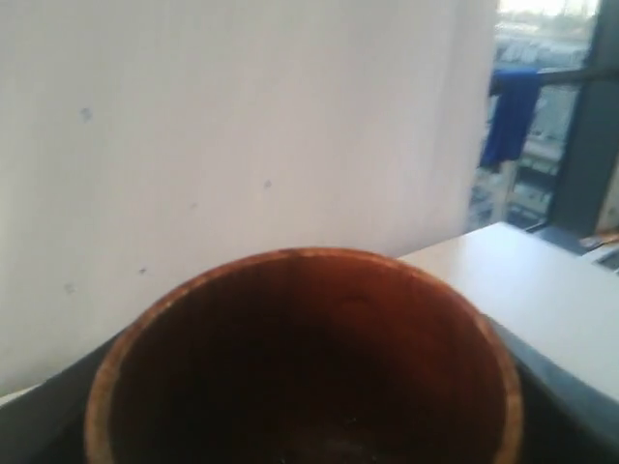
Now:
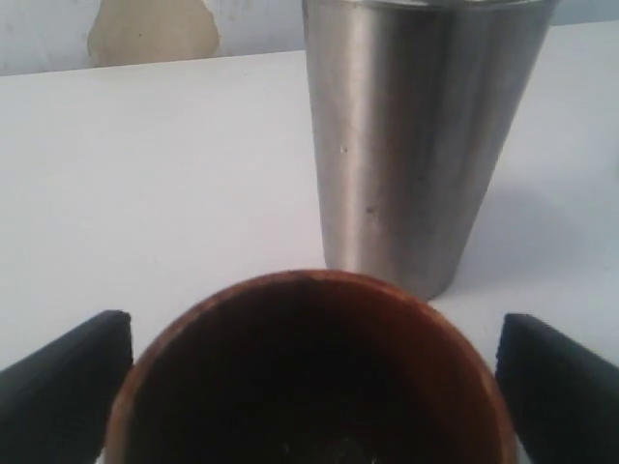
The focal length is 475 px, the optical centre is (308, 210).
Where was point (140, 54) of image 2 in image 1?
out of view
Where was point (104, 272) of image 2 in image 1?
out of view
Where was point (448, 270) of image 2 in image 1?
out of view
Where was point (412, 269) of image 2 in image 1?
out of view
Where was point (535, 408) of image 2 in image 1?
on the gripper
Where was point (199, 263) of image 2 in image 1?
out of view
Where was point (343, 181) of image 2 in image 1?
out of view
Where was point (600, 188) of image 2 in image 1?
out of view
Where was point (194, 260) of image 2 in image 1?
out of view
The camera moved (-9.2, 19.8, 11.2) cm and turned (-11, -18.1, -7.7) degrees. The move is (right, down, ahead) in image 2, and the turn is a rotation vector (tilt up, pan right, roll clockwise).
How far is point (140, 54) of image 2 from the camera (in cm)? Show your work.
In image 1: out of view, so can't triangulate
Depth by eye ≈ 43.8 cm
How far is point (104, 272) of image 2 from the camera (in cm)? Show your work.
In image 1: out of view, so can't triangulate
Depth by eye ≈ 21.4 cm
